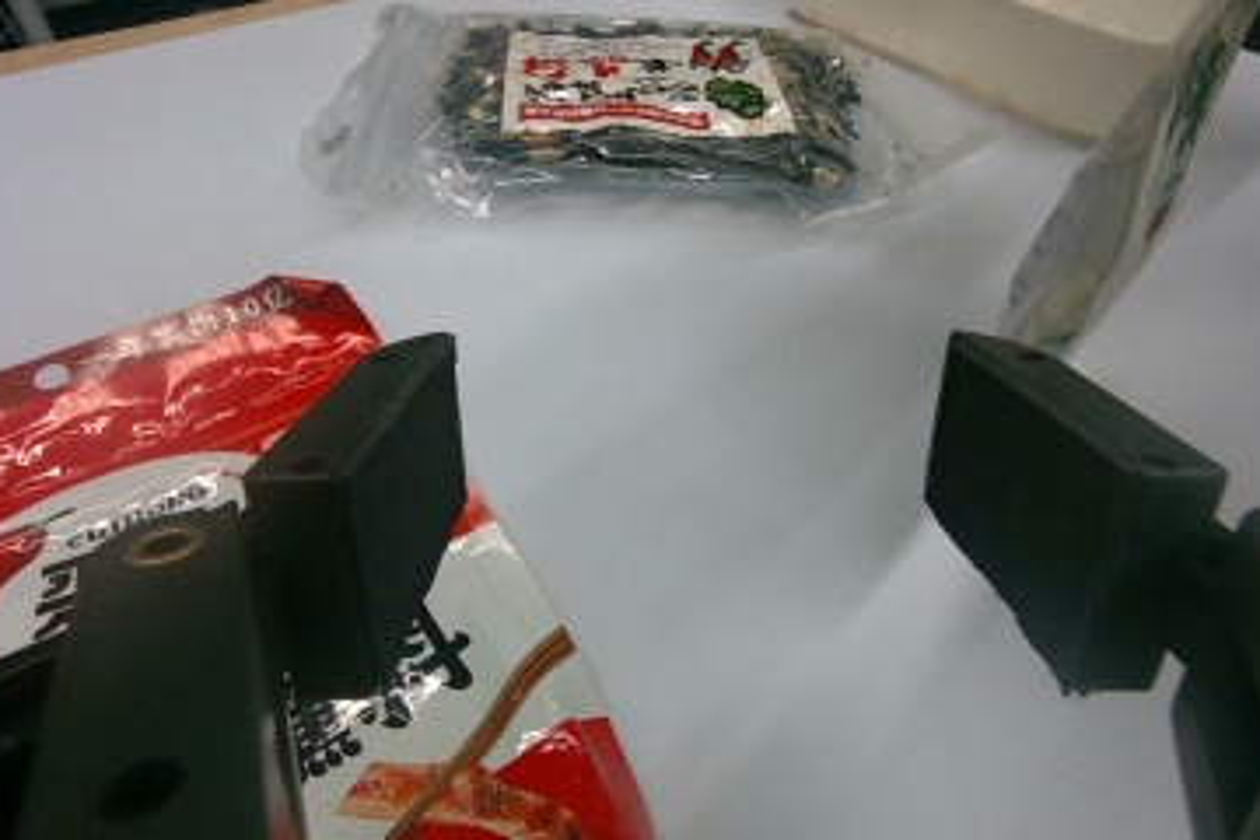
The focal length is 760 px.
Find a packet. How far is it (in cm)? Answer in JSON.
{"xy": [498, 113], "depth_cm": 30.8}
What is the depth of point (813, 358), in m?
0.26
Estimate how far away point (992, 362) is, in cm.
9.6
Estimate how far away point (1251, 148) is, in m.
0.39
